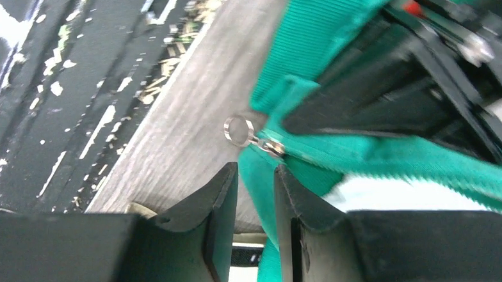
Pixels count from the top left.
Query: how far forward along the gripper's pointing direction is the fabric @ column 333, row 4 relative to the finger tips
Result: 0.063 m.
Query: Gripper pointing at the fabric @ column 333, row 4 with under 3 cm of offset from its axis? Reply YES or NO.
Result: NO.
